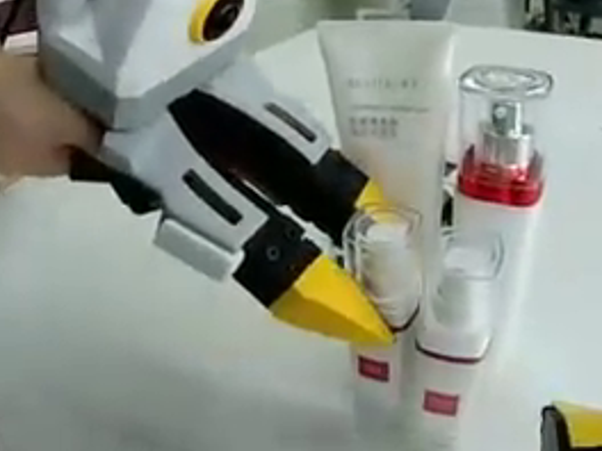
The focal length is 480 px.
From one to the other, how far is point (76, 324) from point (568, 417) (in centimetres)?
33.6

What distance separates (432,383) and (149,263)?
0.911ft

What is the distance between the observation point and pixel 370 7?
2.633 m

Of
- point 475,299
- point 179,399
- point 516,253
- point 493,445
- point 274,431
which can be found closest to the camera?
point 475,299

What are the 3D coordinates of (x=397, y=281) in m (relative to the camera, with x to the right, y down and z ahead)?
(0.036, 0.021, 0.178)

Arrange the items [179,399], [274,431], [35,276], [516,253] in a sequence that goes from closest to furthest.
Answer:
[516,253]
[274,431]
[179,399]
[35,276]

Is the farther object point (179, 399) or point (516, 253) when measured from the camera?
point (179, 399)

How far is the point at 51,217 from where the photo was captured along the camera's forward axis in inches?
18.97

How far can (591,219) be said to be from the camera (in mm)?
361

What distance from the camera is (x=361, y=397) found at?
225 millimetres

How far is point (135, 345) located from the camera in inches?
12.26

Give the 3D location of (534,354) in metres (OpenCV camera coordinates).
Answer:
(0.142, 0.079, 0.262)

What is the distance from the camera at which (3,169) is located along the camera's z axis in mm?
190

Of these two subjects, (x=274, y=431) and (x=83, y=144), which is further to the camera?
(x=274, y=431)

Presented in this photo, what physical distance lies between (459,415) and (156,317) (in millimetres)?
225

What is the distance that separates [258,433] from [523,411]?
0.146 metres

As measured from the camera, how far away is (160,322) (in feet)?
1.081

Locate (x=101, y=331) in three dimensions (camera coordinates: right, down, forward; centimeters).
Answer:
(-14.4, 7.9, 32.5)

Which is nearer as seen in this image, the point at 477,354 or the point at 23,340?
the point at 477,354

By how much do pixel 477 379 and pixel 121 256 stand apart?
1.061 feet

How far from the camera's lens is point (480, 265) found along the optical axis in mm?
157

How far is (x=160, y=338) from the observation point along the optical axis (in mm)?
315

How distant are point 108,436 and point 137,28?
8.88 inches
